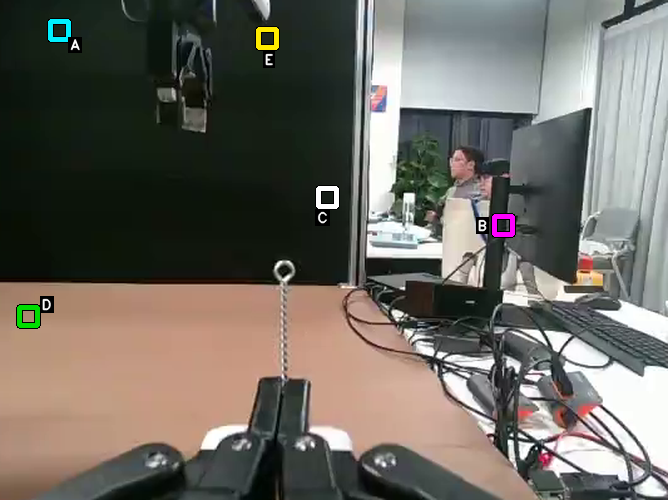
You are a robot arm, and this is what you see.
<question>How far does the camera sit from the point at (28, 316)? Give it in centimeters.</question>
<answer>98.9</answer>
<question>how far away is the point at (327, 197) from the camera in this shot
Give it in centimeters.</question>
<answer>133.5</answer>
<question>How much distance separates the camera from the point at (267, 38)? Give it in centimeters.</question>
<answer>123.5</answer>
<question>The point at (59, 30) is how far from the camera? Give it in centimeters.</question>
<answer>118.1</answer>
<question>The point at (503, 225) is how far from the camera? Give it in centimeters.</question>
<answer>116.6</answer>
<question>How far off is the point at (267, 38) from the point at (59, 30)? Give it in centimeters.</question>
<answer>53.0</answer>
